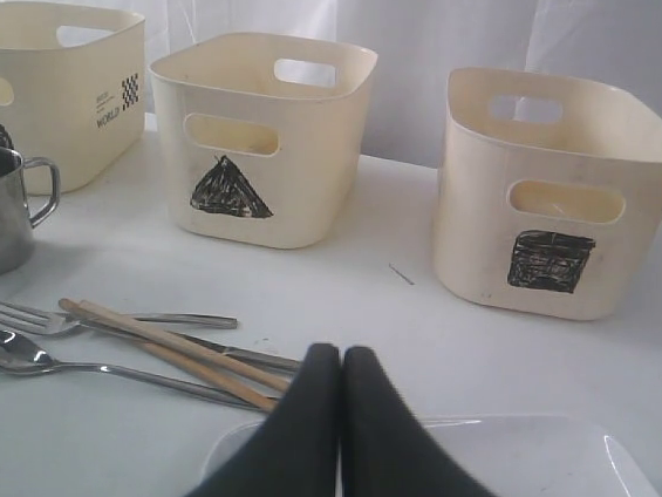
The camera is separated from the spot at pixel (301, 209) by 50.0 cm.
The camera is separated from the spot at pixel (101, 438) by 33.7 cm.
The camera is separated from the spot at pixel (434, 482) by 7.2 cm.
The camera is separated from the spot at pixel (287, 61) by 71.4 cm.
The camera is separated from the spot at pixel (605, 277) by 42.4 cm.
